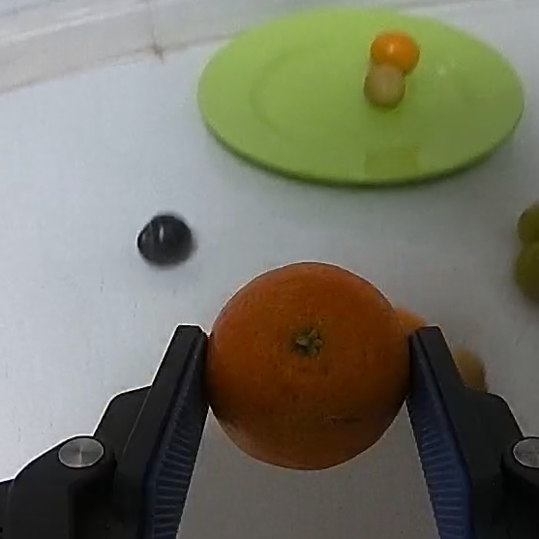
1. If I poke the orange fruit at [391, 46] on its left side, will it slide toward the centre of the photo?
no
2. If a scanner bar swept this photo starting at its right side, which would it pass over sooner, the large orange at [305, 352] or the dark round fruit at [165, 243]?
the large orange
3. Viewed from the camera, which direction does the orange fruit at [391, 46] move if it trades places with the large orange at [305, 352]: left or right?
left
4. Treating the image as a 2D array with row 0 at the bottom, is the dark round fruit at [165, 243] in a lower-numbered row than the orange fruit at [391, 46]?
yes
